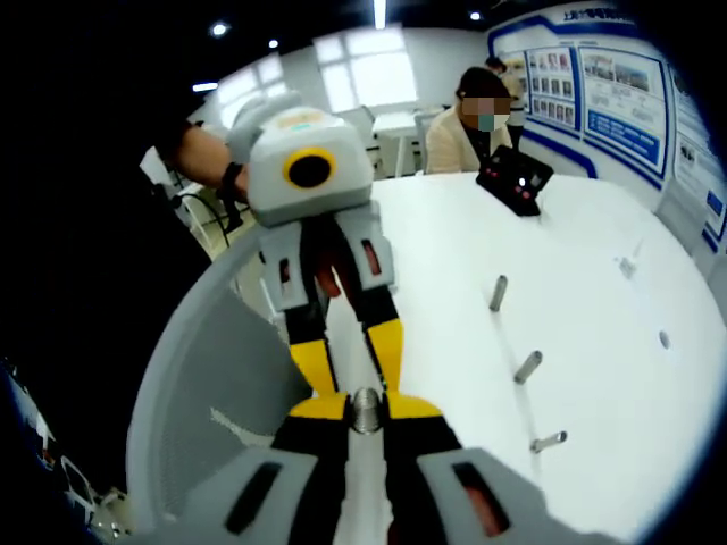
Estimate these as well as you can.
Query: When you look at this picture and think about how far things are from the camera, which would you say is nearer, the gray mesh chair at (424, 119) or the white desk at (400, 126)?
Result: gray mesh chair
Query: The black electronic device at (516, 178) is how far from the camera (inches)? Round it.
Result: 18
